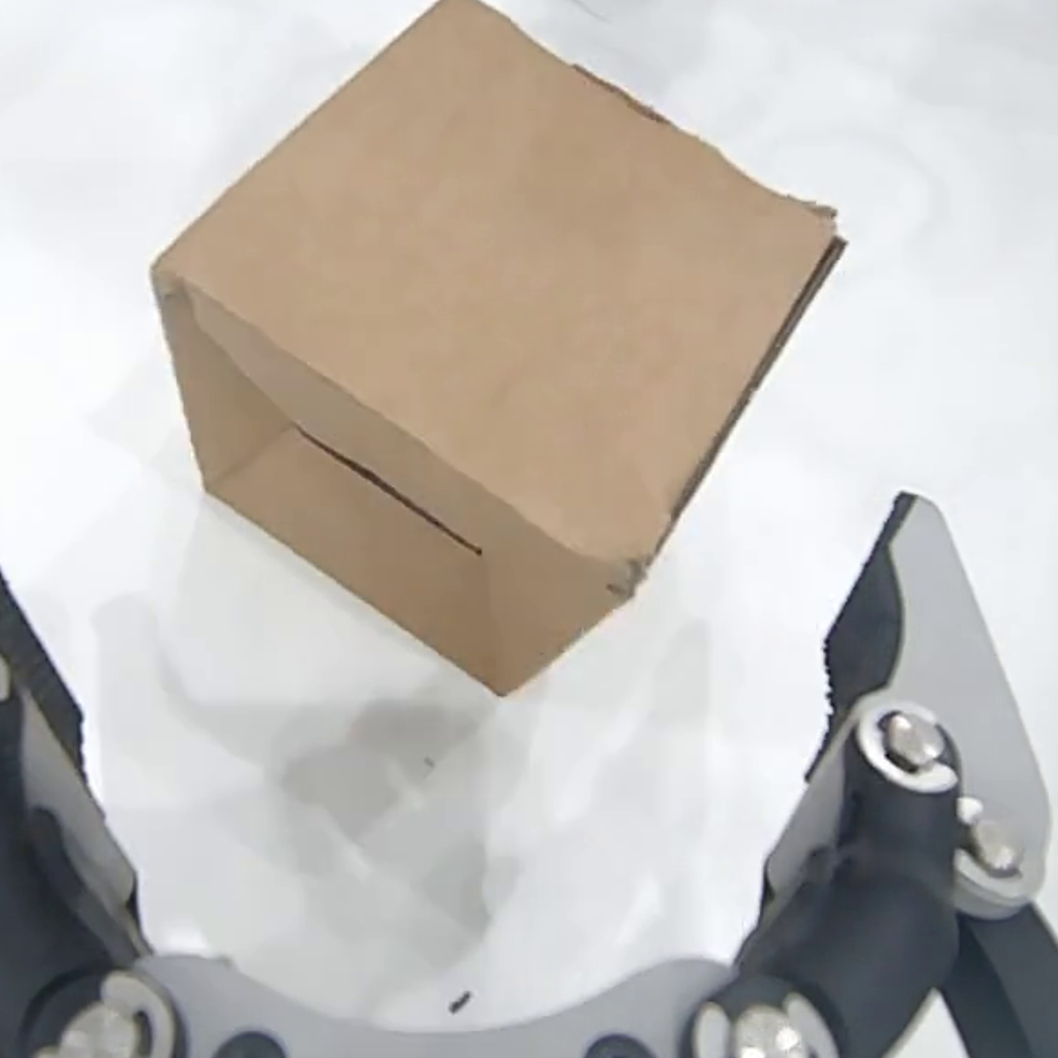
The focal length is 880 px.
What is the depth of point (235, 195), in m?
0.130
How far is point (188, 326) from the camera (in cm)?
13.4
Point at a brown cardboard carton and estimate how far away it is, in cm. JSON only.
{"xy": [468, 339], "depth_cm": 12.7}
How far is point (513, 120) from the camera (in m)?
0.144
